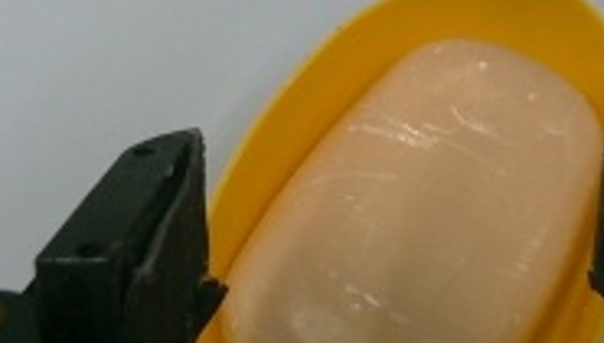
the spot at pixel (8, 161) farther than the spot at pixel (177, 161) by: 127 millimetres
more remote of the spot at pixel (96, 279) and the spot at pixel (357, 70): The spot at pixel (357, 70)
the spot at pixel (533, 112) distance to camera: 153 millimetres
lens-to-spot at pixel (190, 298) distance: 92 millimetres
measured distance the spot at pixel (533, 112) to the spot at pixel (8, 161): 154 millimetres
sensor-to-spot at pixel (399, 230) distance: 144 millimetres
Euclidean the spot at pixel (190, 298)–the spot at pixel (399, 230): 62 millimetres
